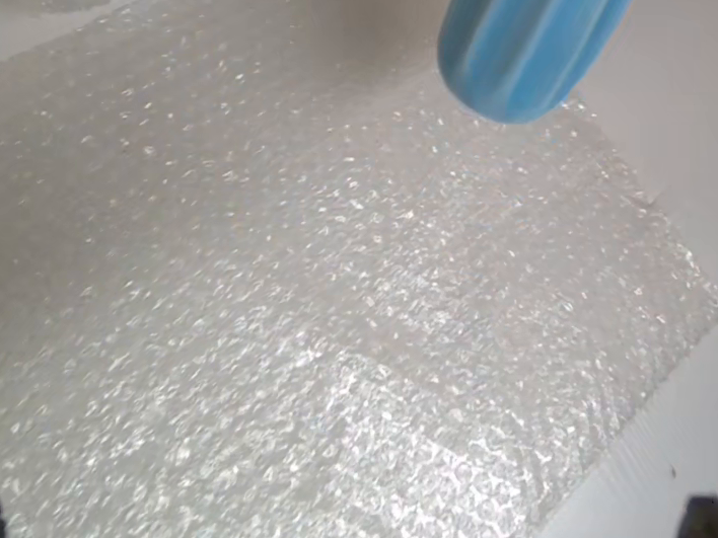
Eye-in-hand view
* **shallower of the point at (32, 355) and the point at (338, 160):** point at (32, 355)
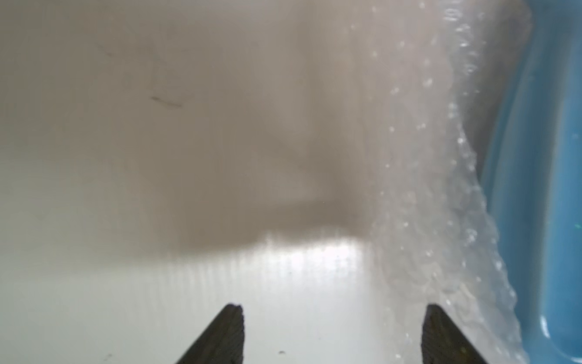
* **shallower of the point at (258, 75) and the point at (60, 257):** point at (258, 75)
